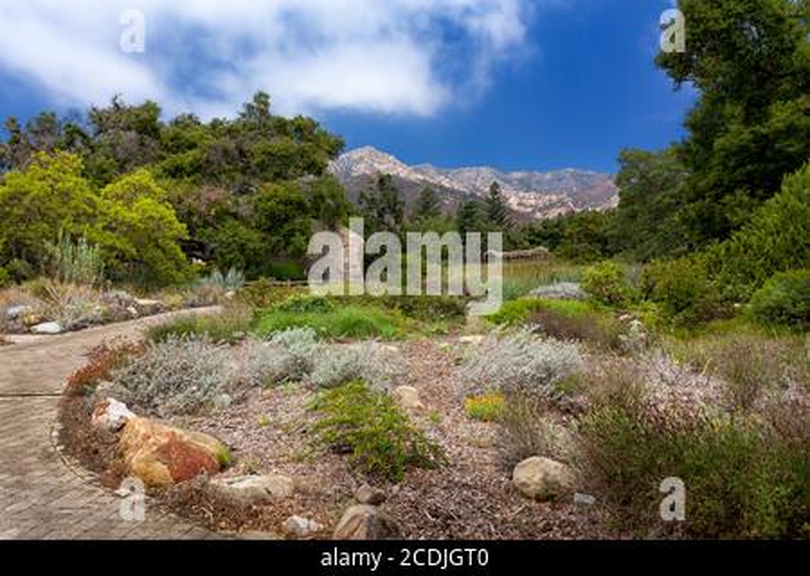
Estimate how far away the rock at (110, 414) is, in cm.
503.5
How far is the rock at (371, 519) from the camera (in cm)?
308.2
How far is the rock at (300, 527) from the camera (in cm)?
328.9
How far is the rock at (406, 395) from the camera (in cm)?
561.7
